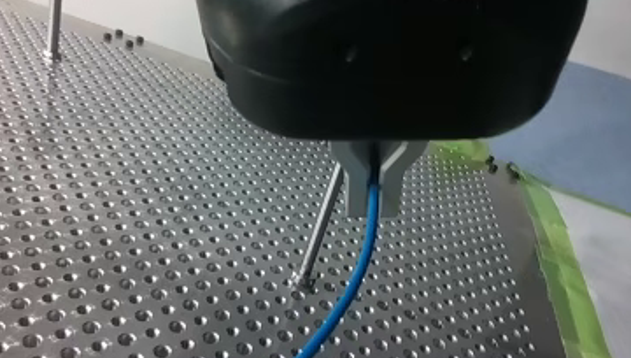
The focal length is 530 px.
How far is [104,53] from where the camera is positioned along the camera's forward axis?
65.0 centimetres

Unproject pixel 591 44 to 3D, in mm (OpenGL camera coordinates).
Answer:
(643, 312, -1232)

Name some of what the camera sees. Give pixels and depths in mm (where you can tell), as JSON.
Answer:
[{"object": "thin post", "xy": [319, 230], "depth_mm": 353}, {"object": "blue cable", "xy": [354, 286]}]

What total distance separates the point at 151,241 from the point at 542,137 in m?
0.714

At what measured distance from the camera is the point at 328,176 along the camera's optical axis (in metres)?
0.529

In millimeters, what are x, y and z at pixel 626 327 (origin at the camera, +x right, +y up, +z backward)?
(265, -126, -447)

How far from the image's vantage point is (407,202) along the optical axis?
0.528 metres

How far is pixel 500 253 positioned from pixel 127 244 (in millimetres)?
325

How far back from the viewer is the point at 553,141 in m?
0.870

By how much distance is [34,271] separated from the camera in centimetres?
31.2

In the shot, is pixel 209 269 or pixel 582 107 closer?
pixel 209 269

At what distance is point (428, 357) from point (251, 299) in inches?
4.70

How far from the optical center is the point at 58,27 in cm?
58.9

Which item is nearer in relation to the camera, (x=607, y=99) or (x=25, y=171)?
(x=25, y=171)

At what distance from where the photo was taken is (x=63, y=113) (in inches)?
19.27

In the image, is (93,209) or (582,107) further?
(582,107)

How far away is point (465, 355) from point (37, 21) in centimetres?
63.9

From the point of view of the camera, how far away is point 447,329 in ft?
1.212
